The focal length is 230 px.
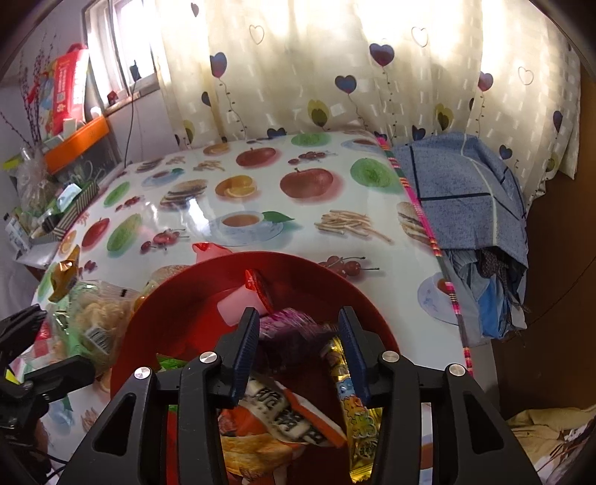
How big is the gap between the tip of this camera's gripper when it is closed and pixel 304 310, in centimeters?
7.1

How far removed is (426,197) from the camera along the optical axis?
0.417m

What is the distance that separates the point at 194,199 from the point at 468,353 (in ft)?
1.408

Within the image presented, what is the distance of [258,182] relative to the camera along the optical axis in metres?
0.358

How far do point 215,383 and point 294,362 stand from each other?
84 mm

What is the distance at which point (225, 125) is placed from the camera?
50.0cm

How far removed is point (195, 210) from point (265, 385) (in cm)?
29.1

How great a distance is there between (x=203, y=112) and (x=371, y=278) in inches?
21.16

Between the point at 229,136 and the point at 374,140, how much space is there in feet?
1.190

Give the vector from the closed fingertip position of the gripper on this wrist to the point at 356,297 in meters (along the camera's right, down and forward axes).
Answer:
(0.041, -0.005, 0.029)

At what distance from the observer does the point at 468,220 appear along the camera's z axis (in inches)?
14.20

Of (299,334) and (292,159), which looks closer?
(299,334)

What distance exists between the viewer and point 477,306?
14.24 inches

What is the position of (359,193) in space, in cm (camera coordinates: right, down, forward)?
(8.8, -8.5, 30.9)

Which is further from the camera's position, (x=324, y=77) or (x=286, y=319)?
(x=324, y=77)

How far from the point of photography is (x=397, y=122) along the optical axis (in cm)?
47.6

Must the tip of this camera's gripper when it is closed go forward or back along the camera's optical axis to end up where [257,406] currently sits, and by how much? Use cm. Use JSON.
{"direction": "back", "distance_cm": 2.3}

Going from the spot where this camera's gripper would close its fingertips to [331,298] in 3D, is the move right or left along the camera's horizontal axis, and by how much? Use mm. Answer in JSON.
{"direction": "right", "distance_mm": 27}

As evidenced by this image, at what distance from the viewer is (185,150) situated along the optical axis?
1.708ft

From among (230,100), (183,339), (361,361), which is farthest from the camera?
(230,100)

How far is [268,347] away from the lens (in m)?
0.134

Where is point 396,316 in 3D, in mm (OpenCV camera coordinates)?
(91, 58, 192)

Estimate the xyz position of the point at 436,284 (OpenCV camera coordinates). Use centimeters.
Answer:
(14.6, 3.2, 20.7)

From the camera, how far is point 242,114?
47.1 centimetres

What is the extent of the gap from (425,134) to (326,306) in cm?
53.6

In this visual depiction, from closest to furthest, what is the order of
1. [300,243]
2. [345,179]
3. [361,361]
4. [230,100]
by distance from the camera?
[361,361] → [300,243] → [345,179] → [230,100]

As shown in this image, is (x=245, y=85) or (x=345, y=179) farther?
(x=245, y=85)
